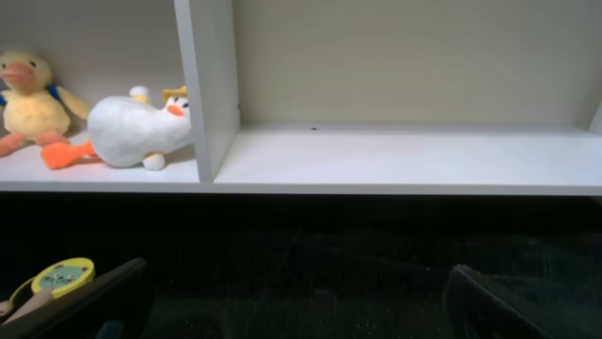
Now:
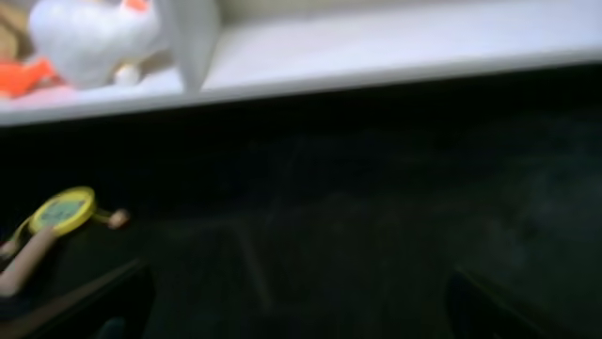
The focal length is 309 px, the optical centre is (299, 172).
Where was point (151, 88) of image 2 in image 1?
[172, 175]
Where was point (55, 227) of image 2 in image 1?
[53, 290]
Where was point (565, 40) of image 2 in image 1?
[525, 175]
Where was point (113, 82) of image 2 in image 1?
[141, 165]
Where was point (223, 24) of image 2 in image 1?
[241, 127]
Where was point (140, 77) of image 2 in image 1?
[164, 164]
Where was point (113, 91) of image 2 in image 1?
[139, 173]
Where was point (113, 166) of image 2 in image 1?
[120, 237]
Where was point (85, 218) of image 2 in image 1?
[80, 285]
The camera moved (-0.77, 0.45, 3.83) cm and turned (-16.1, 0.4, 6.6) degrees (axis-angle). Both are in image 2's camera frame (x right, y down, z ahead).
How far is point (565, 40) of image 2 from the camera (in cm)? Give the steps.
Match in image 1: (525, 175)
Lens distortion: small
With the camera's turn undone = (525, 175) rotated by (16.1, -0.4, -6.6) degrees = (527, 59)
Disparity in x = 527 - 565 = -38 px
Pixels from centre = 527 - 299 = 228 px
Depth = (focal length · move right - pixels from centre · move ahead) / disparity = (309 · (-0.77) - 228 · 3.83) / (-38) = (-237.93 - 873.24) / (-38) = -1111.17 / (-38) = 29.2 cm
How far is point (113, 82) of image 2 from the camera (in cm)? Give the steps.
Match in image 1: (141, 165)
Lens distortion: small
With the camera's turn undone = (141, 165) rotated by (16.1, -0.4, -6.6) degrees = (127, 95)
Disparity in x = 127 - 113 = 14 px
Pixels from centre = 127 - 299 = -172 px
Depth = (focal length · move right - pixels from centre · move ahead) / disparity = (309 · (-0.77) - (-172) · 3.83) / 14 = (-237.93 - (-658.76)) / 14 = 420.83 / 14 = 30.1 cm
